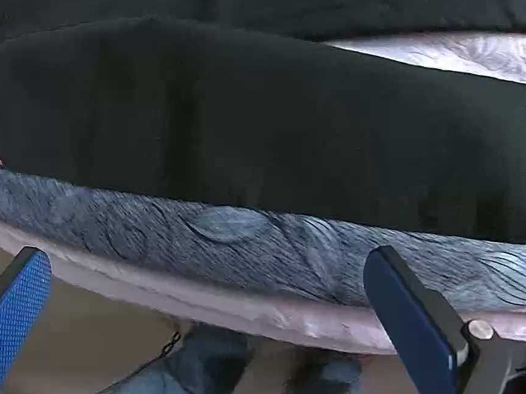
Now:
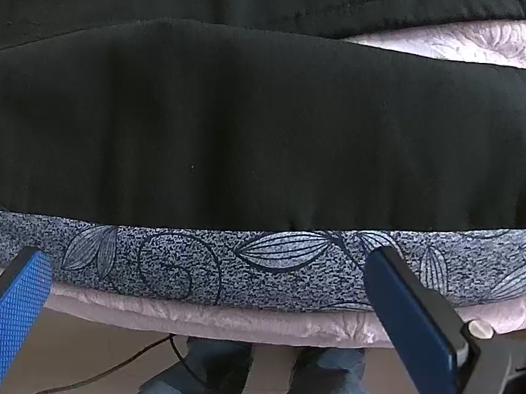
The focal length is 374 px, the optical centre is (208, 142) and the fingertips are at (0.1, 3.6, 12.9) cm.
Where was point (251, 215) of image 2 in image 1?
[208, 190]
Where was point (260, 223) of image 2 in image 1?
[211, 197]
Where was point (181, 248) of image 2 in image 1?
[141, 213]
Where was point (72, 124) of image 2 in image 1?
[72, 100]
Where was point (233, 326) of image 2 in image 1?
[185, 298]
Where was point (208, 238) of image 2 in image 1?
[164, 206]
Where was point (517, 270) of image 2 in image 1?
[469, 281]
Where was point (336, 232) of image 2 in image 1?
[277, 213]
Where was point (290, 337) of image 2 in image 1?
[237, 318]
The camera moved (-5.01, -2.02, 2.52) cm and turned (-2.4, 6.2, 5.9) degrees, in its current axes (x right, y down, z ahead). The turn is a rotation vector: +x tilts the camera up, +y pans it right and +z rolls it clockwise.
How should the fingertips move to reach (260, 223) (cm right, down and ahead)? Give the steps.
In image 1: (211, 197)
Lens distortion: small
Corrected for the turn = (211, 197) rotated by (2.4, -6.2, -5.9) degrees = (175, 183)
Shift in x = 175 - 260 = -85 px
Pixels from centre = 175 - 208 = -33 px
Depth = (focal length * move right - pixels from centre * move ahead) / shift = (374 * (-5.01) - (-33) * 2.52) / (-85) = (-1873.74 - (-83.16)) / (-85) = -1790.58 / (-85) = 21.1 cm
Right of the camera = (x - centre x) * depth / focal length = (260 - 208) * 21.1 / 374 = 2.9 cm
Down from the camera = (y - centre y) * depth / focal length = (223 - 142) * 21.1 / 374 = 4.6 cm
From the fingertips = (right, down, depth) - fingertips = (2.9, 4.6, 21.1) - (0.1, 3.6, 12.9) = (2.8, 1.0, 8.2) cm
Between the fingers? no
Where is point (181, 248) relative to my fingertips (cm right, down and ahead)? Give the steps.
In image 1: (141, 213)
Lens distortion: small
Corrected for the turn = (141, 213) rotated by (2.4, -6.2, -5.9) degrees = (106, 207)
Shift in x = 106 - 181 = -75 px
Pixels from centre = 106 - 208 = -102 px
Depth = (focal length * move right - pixels from centre * move ahead) / shift = (374 * (-5.01) - (-102) * 2.52) / (-75) = (-1873.74 - (-257.04)) / (-75) = -1616.7 / (-75) = 21.6 cm
Right of the camera ~ -1.6 cm
Down from the camera ~ 6.3 cm
From the fingertips = (right, down, depth) - fingertips = (-1.6, 6.3, 21.6) - (0.1, 3.6, 12.9) = (-1.7, 2.7, 8.7) cm
Between the fingers? no
